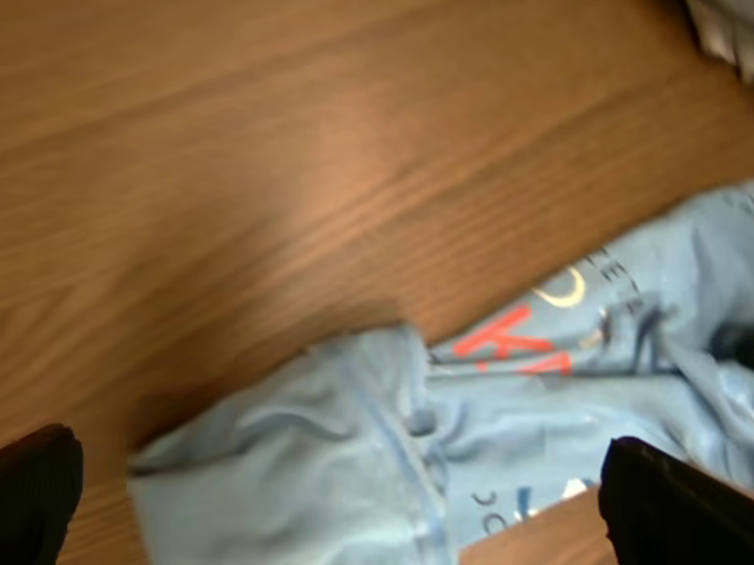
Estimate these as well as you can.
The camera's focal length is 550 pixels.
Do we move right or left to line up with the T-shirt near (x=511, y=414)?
The T-shirt? right.
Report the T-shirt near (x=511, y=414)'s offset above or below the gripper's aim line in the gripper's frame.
You'd move 16.7 cm down.
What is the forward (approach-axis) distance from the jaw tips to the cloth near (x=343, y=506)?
Approximately 15.0 cm.
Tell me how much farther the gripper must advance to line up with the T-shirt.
Still 20.0 cm.
